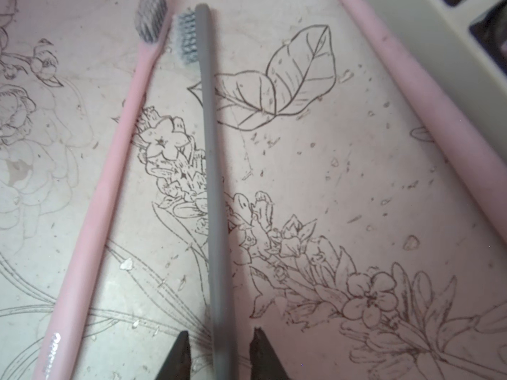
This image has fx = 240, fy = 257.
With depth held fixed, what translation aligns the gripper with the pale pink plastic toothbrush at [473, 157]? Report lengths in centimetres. 10.1 right / 6.1 up
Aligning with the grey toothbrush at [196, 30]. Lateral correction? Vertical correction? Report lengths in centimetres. 1.2 left / 10.6 up
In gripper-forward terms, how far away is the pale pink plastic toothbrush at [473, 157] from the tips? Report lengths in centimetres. 3.4
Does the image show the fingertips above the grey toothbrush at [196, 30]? no
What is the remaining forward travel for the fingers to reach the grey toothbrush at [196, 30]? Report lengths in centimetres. 7.0
